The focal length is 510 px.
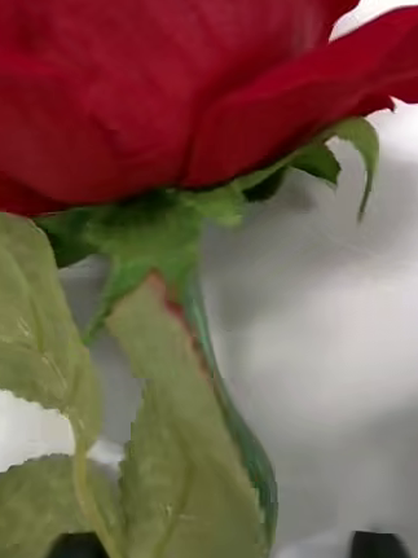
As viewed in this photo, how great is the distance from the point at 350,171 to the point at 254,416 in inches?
2.33

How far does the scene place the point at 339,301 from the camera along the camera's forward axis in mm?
112

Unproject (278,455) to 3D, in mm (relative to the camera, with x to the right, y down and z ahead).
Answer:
(15, 39, 110)

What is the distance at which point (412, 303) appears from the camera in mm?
113

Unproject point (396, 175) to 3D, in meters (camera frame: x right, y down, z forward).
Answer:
(0.043, -0.024, 0.115)

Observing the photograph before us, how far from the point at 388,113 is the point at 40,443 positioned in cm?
10.7

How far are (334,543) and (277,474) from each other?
0.020 m

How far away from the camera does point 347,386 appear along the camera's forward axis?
11.1cm

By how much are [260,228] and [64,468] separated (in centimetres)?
6.4

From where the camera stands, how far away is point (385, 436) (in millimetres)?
110

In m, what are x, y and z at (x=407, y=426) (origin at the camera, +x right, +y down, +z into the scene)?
(0.044, 0.033, 0.110)

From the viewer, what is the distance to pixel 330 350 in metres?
0.112

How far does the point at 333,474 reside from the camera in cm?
10.9

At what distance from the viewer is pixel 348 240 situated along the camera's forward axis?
114 millimetres

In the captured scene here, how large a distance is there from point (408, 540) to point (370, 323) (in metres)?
0.049

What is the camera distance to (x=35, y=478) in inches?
3.82

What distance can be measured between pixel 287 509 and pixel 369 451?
0.073ft

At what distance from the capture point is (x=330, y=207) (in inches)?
4.49
